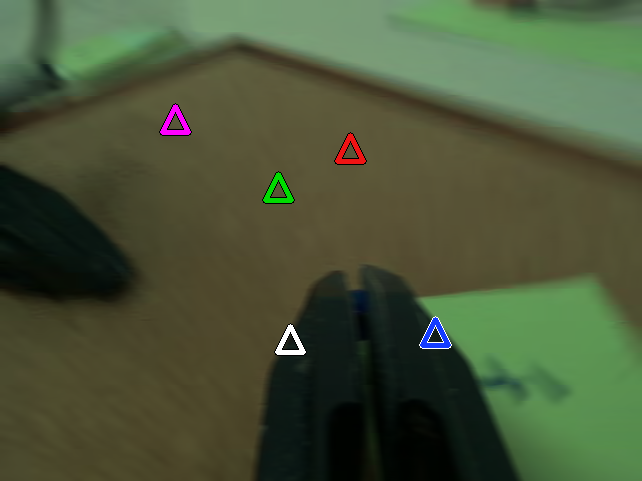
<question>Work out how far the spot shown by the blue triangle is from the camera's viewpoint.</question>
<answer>7.3 centimetres</answer>
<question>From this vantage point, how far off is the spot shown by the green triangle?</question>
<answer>17.0 centimetres</answer>
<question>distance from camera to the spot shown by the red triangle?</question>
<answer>19.0 centimetres</answer>
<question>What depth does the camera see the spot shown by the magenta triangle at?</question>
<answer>22.2 centimetres</answer>
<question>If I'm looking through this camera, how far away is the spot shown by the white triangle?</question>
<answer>7.5 centimetres</answer>
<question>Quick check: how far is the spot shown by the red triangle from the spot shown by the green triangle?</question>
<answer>4.4 centimetres</answer>
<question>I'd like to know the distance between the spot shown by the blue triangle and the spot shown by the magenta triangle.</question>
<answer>20.0 centimetres</answer>
